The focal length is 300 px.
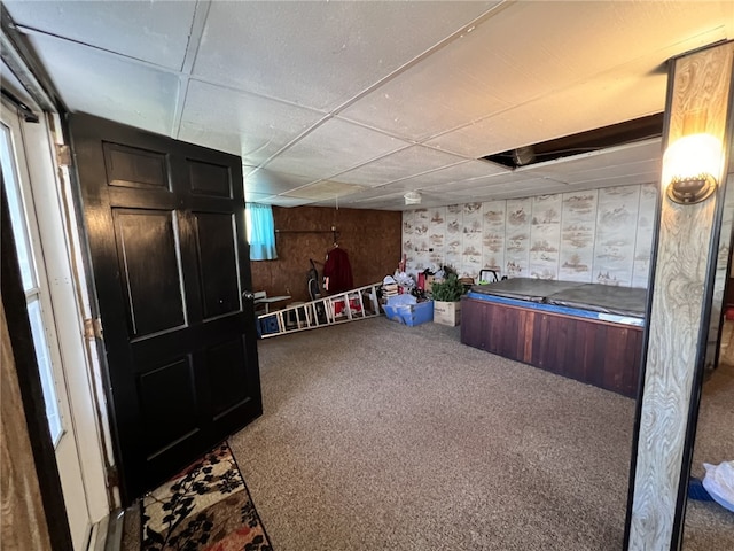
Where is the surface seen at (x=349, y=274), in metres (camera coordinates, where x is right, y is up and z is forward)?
(-0.34, 0.01, 5.71)

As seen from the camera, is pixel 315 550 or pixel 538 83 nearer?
pixel 538 83

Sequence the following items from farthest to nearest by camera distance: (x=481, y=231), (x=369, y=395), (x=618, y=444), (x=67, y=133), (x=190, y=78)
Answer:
(x=481, y=231) > (x=369, y=395) > (x=618, y=444) > (x=67, y=133) > (x=190, y=78)

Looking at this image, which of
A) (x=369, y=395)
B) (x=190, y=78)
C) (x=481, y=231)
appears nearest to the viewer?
(x=190, y=78)

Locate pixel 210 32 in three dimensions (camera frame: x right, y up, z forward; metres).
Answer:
(-0.45, 0.70, 0.87)

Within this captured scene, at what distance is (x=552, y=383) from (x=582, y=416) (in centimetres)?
53

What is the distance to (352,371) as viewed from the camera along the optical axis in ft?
10.7

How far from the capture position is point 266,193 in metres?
3.72

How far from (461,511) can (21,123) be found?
9.01 ft

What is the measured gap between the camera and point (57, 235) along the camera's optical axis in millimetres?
1405

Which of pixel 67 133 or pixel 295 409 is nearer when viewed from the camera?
pixel 67 133

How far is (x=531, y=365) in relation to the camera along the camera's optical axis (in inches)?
131

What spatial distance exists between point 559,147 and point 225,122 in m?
2.43

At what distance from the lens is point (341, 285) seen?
5605mm

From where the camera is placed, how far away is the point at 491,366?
10.9 ft

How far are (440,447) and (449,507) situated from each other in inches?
18.5

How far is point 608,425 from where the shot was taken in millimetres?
2270

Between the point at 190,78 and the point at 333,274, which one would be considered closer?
the point at 190,78

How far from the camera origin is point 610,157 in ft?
7.50

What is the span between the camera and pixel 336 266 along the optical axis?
219 inches

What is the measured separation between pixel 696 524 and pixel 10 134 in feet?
11.7

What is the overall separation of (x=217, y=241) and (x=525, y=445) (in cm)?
252

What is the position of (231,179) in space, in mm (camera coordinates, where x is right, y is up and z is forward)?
(-932, 656, 2062)
